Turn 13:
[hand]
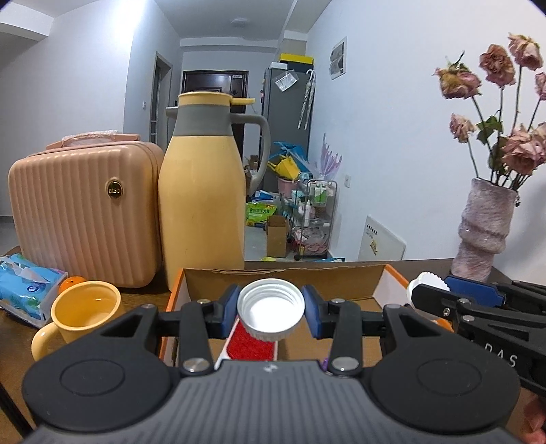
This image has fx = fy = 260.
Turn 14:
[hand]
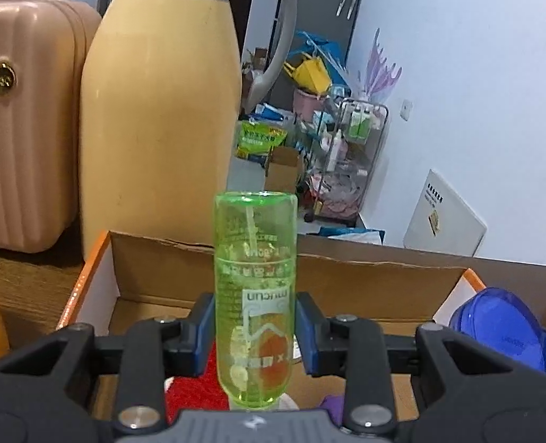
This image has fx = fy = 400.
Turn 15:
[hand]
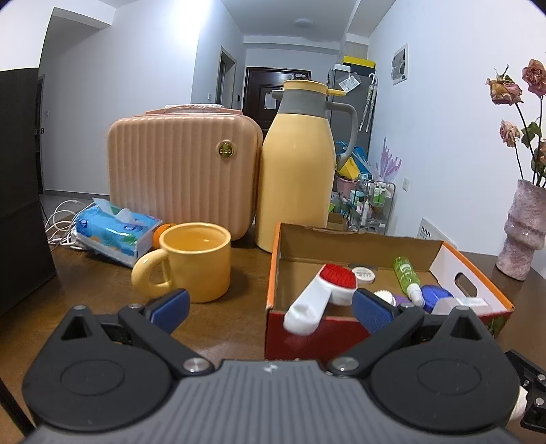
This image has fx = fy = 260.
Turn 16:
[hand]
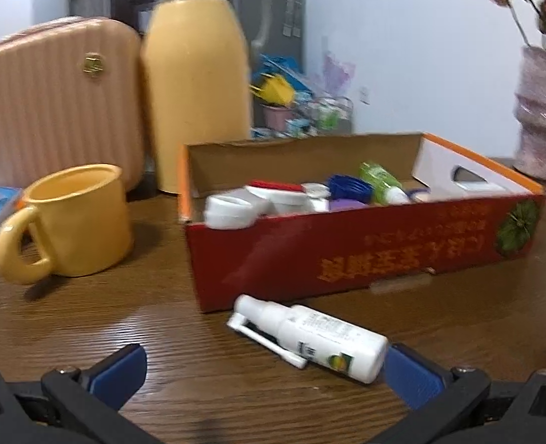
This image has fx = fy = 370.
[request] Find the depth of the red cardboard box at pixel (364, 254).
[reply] Depth: 261 mm.
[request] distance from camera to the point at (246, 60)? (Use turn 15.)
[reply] That's 3993 mm.
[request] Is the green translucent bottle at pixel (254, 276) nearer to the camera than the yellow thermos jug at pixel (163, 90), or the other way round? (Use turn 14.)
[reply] Looks like the green translucent bottle.
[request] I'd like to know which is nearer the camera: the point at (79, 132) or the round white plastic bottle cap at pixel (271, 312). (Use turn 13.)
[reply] The round white plastic bottle cap at pixel (271, 312) is closest.
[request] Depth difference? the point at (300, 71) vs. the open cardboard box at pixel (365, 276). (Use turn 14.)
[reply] Close to 2087 mm.
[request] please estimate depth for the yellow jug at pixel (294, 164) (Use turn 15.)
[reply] It's roughly 410 mm from the lens.
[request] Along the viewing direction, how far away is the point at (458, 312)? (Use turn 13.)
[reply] The camera is 113 mm from the point at (458, 312).
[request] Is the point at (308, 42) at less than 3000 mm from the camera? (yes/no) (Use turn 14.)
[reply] Yes
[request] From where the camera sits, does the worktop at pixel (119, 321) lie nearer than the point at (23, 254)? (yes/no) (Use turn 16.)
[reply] Yes
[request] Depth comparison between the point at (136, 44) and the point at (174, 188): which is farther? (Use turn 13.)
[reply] That's the point at (136, 44).
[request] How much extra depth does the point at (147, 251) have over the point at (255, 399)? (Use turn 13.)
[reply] 310 mm farther.
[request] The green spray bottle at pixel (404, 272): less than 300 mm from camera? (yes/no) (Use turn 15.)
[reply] No
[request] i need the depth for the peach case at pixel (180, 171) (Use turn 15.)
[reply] About 422 mm from the camera.
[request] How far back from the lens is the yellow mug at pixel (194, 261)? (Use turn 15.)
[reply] The yellow mug at pixel (194, 261) sits about 291 mm away.
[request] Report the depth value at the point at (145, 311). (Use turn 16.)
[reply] Maybe 259 mm.
